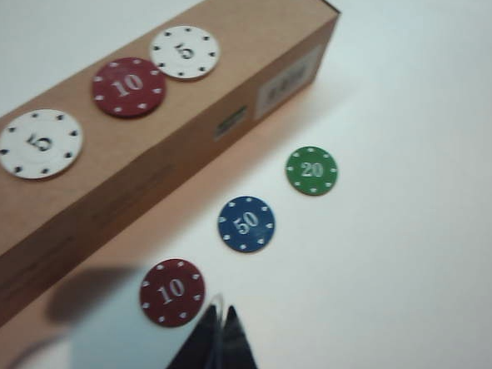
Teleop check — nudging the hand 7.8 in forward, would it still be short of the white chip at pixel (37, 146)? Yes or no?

No

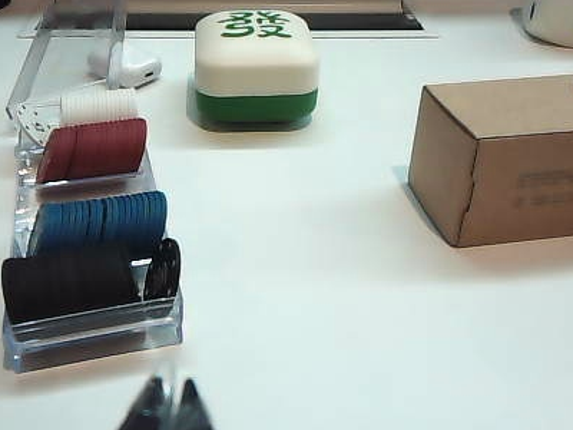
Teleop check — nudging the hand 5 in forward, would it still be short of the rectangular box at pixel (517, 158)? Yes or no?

Yes

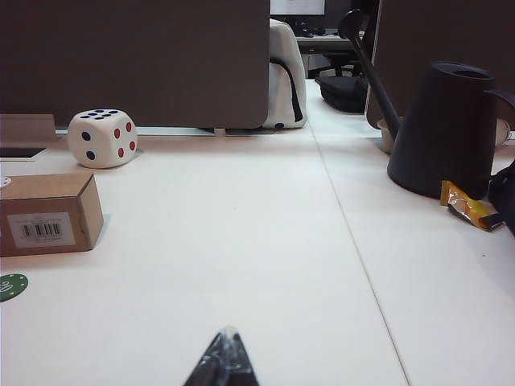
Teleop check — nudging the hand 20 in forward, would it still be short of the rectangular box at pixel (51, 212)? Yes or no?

No

